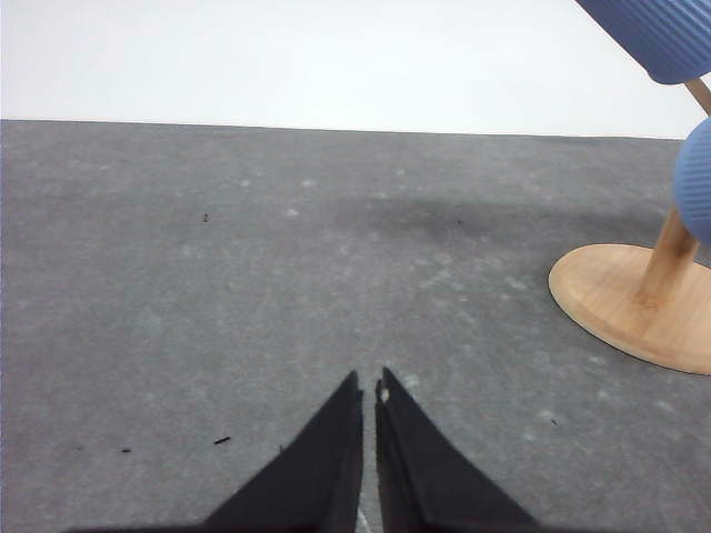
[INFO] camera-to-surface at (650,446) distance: 27 centimetres
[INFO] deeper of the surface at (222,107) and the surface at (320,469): the surface at (222,107)
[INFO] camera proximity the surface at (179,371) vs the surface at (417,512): the surface at (417,512)
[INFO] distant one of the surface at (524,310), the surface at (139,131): the surface at (139,131)
